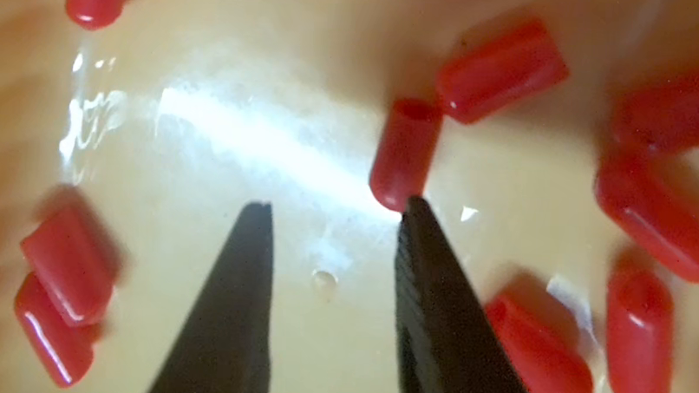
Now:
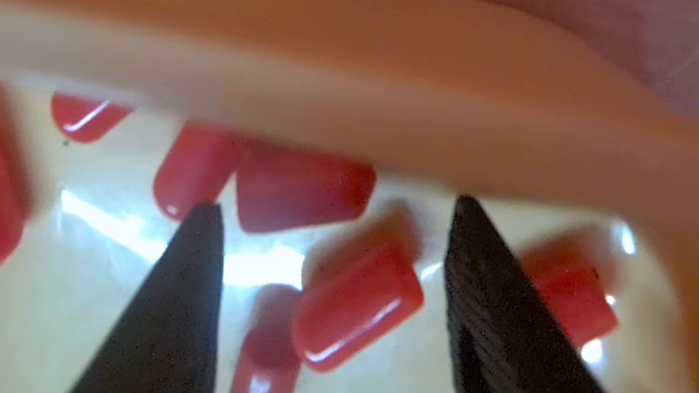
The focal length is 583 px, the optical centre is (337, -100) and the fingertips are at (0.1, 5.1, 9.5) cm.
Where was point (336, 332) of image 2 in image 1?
[472, 92]
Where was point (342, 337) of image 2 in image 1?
[479, 100]
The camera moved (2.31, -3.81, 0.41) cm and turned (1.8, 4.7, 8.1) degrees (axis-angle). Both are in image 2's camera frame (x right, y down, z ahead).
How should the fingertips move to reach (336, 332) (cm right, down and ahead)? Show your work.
Match in image 1: (472, 92)
Lens distortion: small
With the camera's turn undone = (472, 92) rotated by (-1.8, -4.7, -8.1) degrees = (450, 91)
Disparity in y = 91 - 332 = -241 px
Pixels from centre = 91 - (-100) = 191 px
Depth = (focal length * move down - pixels from centre * move ahead) / disparity = (583 * (-3.81) - 191 * 0.41) / (-241) = (-2221.23 - 78.31) / (-241) = -2299.54 / (-241) = 9.5 cm
Right of the camera ~ 0.0 cm
Down from the camera ~ 6.6 cm
From the fingertips = (right, down, depth) - fingertips = (0.0, 6.6, 9.5) - (0.1, 5.1, 9.5) = (-0.1, 1.5, 0.0) cm
Would the fingertips close on that exact spot? maybe
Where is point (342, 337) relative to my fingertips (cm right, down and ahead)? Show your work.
Match in image 1: (479, 100)
Lens distortion: small
With the camera's turn undone = (479, 100) rotated by (-1.8, -4.7, -8.1) degrees = (458, 98)
Disparity in y = 98 - 337 = -239 px
Pixels from centre = 98 - (-100) = 198 px
Depth = (focal length * move down - pixels from centre * move ahead) / disparity = (583 * (-3.81) - 198 * 0.41) / (-239) = (-2221.23 - 81.18) / (-239) = -2302.41 / (-239) = 9.6 cm
Right of the camera ~ 0.1 cm
Down from the camera ~ 6.7 cm
From the fingertips = (right, down, depth) - fingertips = (0.1, 6.7, 9.6) - (0.1, 5.1, 9.5) = (0.0, 1.6, 0.1) cm
Would the fingertips close on that exact spot? maybe
